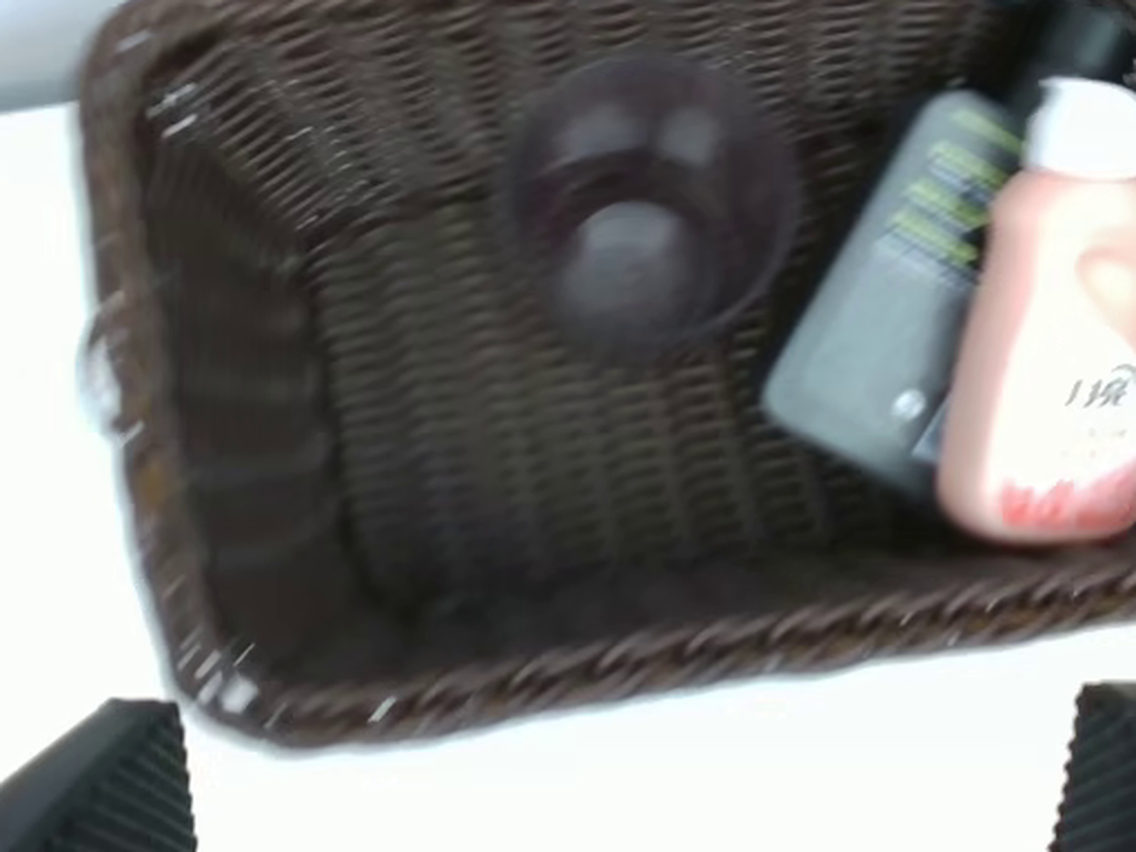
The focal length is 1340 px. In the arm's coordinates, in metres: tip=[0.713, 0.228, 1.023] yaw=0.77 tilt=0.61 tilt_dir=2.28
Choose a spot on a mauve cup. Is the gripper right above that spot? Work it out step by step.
Mauve cup: at (633, 207)
Where the gripper would land: (572, 704)
Gap right in the picture ≈ 0.021 m
Gap up in the picture ≈ 0.142 m
Picture right, in the arm's axes = (cos(yaw), sin(yaw)) = (cos(0.77), sin(0.77)) = (0.718, 0.696)
Picture up, in the arm's axes = (-sin(yaw), cos(yaw)) = (-0.696, 0.718)
Move = gap right × picture right + gap up × picture up = 0.021 × (0.718, 0.696) + 0.142 × (-0.696, 0.718) = (-0.084, 0.117) m
Goal = tip + move = (0.713, 0.228) + (-0.084, 0.117) = (0.629, 0.345) m
Distance to move = √((-0.084)² + 0.117²) = 0.144 m
Lined up (within 0.02 m)? 0.144 ≥ 0.02, so no
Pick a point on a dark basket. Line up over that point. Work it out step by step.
Dark basket: at (222, 531)
Where the gripper would land: (572, 704)
Gap right in the picture ≈ -0.084 m
Gap up in the picture ≈ 0.041 m
Picture right, in the arm's axes = (cos(yaw), sin(yaw)) = (cos(0.77), sin(0.77)) = (0.718, 0.696)
Picture up, in the arm's axes = (-sin(yaw), cos(yaw)) = (-0.696, 0.718)
Move = gap right × picture right + gap up × picture up = -0.084 × (0.718, 0.696) + 0.041 × (-0.696, 0.718) = (-0.089, -0.029) m
Goal = tip + move = (0.713, 0.228) + (-0.089, -0.029) = (0.624, 0.199) m
Distance to move = √((-0.089)² + (-0.029)²) = 0.094 m
Lined up before moving (within 0.02 m)? 0.094 ≥ 0.02, so no
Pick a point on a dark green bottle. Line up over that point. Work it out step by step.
Dark green bottle: at (910, 287)
Where the gripper would land: (572, 704)
Gap right in the picture ≈ 0.087 m
Gap up in the picture ≈ 0.102 m
Picture right, in the arm's axes = (cos(yaw), sin(yaw)) = (cos(0.77), sin(0.77)) = (0.718, 0.696)
Picture up, in the arm's axes = (-sin(yaw), cos(yaw)) = (-0.696, 0.718)
Move = gap right × picture right + gap up × picture up = 0.087 × (0.718, 0.696) + 0.102 × (-0.696, 0.718) = (-0.009, 0.134) m
Goal = tip + move = (0.713, 0.228) + (-0.009, 0.134) = (0.704, 0.362) m
Distance to move = √((-0.009)² + 0.134²) = 0.134 m
Lined up before moving (within 0.02 m)? 0.134 ≥ 0.02, so no
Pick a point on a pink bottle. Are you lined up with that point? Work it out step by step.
Pink bottle: at (1055, 340)
Where the gripper would land: (572, 704)
Gap right in the picture ≈ 0.114 m
Gap up in the picture ≈ 0.083 m
Picture right, in the arm's axes = (cos(yaw), sin(yaw)) = (cos(0.77), sin(0.77)) = (0.718, 0.696)
Picture up, in the arm's axes = (-sin(yaw), cos(yaw)) = (-0.696, 0.718)
Move = gap right × picture right + gap up × picture up = 0.114 × (0.718, 0.696) + 0.083 × (-0.696, 0.718) = (0.024, 0.139) m
Goal = tip + move = (0.713, 0.228) + (0.024, 0.139) = (0.737, 0.367) m
Distance to move = √(0.024² + 0.139²) = 0.141 m
Lined up (within 0.02 m)? 0.141 ≥ 0.02, so no
